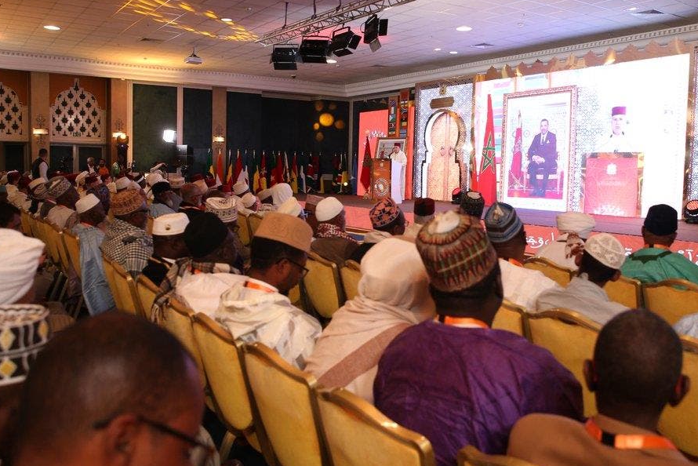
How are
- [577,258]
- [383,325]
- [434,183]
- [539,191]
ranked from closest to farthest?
[383,325] < [577,258] < [539,191] < [434,183]

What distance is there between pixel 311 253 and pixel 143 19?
31.2 feet

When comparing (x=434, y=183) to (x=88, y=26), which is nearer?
(x=88, y=26)

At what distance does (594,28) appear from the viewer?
11.7 meters

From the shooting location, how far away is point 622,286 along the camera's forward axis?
360cm

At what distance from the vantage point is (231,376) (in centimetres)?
238

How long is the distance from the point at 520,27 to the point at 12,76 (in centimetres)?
1359

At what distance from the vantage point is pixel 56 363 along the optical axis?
839mm

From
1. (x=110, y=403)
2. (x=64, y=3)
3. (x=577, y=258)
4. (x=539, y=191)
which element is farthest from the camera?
(x=539, y=191)

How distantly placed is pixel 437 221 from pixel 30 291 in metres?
1.27

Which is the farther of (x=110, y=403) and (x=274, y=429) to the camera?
(x=274, y=429)

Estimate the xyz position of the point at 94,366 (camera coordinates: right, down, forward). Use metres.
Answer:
(-0.32, 0.17, 0.82)

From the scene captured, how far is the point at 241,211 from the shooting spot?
7185 millimetres

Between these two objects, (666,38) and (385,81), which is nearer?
(666,38)

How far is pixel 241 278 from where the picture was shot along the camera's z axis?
2854 millimetres

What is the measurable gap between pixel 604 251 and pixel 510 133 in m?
11.9

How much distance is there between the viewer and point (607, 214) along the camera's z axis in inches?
485

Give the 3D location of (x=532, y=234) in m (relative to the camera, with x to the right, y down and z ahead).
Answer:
(2.63, 0.03, 8.87)

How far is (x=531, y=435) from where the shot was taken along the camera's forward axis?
4.20ft

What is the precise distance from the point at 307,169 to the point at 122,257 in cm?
1802

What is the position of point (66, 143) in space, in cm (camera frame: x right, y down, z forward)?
(-791, -251, 1813)

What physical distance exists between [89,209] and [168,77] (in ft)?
46.6

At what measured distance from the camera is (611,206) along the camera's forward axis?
1221cm
